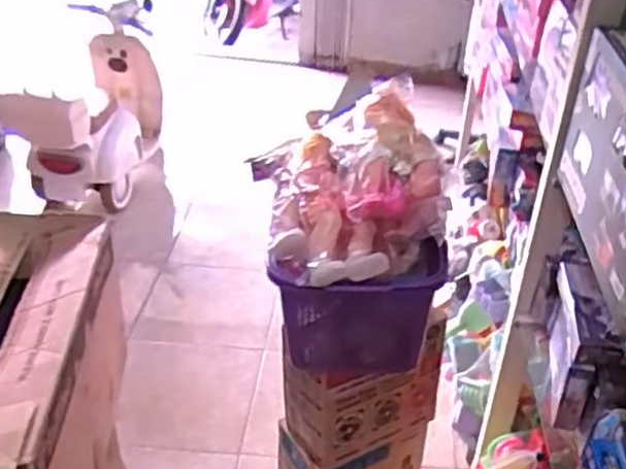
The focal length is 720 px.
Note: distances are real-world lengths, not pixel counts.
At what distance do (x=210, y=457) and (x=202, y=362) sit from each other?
0.966 ft

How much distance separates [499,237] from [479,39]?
0.67m

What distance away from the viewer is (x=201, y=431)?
69.75 inches

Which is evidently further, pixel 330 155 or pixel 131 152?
pixel 131 152

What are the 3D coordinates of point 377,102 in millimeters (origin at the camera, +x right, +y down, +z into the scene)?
(104, -207, 1153)

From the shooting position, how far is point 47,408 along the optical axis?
1.07 metres

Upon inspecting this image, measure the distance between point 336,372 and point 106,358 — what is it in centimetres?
47.4

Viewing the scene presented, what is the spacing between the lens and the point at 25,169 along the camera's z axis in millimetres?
2612

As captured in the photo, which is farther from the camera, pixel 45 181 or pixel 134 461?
pixel 45 181

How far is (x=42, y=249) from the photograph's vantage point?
4.617 ft

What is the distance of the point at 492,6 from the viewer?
7.134 ft

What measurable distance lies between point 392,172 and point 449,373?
0.95 metres

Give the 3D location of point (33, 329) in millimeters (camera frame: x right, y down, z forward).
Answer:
(-454, 158, 1230)

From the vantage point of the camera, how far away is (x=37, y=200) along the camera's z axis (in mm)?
2727

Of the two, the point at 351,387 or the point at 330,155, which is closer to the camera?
the point at 330,155

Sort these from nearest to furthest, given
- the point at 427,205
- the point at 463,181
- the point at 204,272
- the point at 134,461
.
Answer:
the point at 427,205 < the point at 134,461 < the point at 463,181 < the point at 204,272

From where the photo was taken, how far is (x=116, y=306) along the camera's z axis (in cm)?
152.9

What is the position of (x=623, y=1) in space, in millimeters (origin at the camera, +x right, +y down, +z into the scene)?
(458, -344, 1047)

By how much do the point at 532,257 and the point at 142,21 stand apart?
172.9 cm

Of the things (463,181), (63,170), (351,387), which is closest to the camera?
(351,387)

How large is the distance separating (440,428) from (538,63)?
0.90 meters

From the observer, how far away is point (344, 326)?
3.678 ft

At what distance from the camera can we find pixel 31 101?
2235mm
